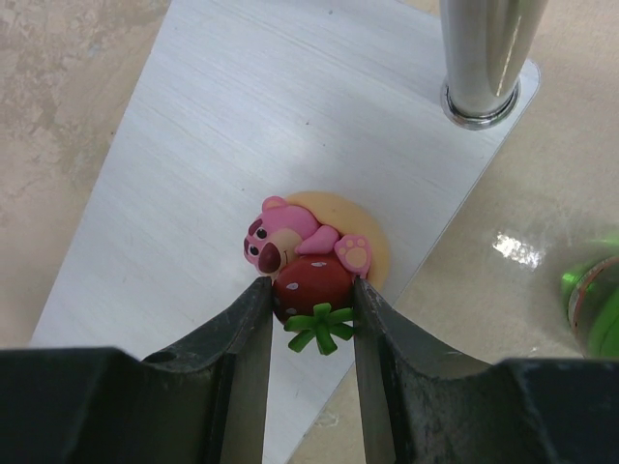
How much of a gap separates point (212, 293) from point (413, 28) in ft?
0.55

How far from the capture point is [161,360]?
0.07 metres

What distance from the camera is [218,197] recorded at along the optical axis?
21.1cm

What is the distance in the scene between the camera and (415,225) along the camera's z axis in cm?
17.4

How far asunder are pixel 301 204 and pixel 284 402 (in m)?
0.11

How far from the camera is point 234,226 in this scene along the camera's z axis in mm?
208

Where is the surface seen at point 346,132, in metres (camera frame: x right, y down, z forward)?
(0.014, -0.051, 0.183)

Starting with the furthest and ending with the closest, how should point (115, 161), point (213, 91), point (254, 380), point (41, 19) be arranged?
point (41, 19) > point (115, 161) > point (213, 91) > point (254, 380)

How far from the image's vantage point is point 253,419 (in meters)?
0.10

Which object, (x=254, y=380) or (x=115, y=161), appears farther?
(x=115, y=161)

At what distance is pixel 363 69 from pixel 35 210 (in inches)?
13.84

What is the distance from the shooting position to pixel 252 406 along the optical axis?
0.10 metres

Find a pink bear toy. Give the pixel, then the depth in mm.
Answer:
[290,237], 149 mm

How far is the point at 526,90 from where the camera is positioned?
0.509 feet

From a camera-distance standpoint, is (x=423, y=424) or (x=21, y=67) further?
(x=21, y=67)

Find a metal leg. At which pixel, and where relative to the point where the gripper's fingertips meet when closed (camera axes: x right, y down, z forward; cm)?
[484,49], offset (5.0, -7.2, -4.1)

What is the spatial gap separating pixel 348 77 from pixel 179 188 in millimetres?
113

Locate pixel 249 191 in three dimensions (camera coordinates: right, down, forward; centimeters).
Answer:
(-3.6, -2.5, 20.4)

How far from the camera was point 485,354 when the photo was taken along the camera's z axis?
0.741 feet
